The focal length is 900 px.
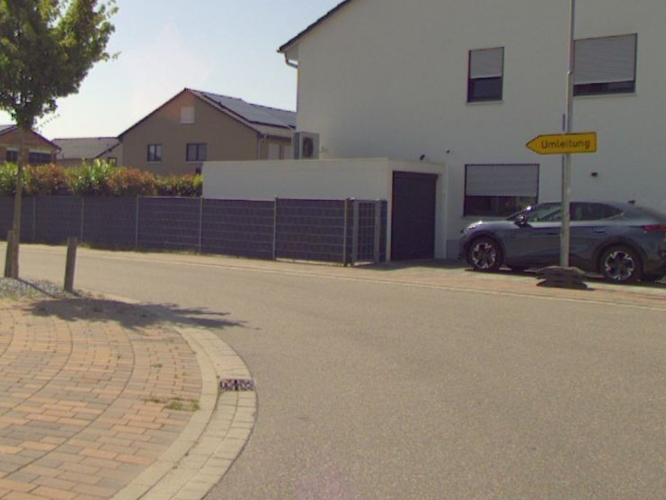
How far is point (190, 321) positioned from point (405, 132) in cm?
1463

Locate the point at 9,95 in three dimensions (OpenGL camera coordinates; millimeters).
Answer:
(-5302, 2444, -14072)

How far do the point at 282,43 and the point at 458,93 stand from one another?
5837 mm

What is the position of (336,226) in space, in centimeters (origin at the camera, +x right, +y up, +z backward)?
(3, 51, -2074)

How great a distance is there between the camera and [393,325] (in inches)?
458

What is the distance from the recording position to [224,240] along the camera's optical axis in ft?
74.8

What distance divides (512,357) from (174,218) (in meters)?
15.7

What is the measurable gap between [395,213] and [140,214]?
7118mm

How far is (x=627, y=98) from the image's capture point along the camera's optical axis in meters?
21.9

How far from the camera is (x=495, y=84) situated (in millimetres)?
23745

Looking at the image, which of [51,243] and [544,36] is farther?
[51,243]

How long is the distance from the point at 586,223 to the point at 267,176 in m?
8.49

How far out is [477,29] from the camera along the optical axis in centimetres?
2385

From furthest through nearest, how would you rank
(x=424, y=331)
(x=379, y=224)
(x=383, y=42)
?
1. (x=383, y=42)
2. (x=379, y=224)
3. (x=424, y=331)

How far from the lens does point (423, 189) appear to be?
2363 cm

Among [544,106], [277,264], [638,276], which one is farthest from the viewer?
[544,106]

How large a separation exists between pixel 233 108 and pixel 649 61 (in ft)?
152

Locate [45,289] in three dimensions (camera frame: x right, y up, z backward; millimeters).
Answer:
(-4427, -607, -13357)

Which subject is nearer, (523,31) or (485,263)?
(485,263)

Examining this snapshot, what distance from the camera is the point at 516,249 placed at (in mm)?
19646

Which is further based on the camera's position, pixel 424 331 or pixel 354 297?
pixel 354 297

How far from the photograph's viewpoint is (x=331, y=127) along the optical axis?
86.6 feet

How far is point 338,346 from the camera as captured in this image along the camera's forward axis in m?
9.96
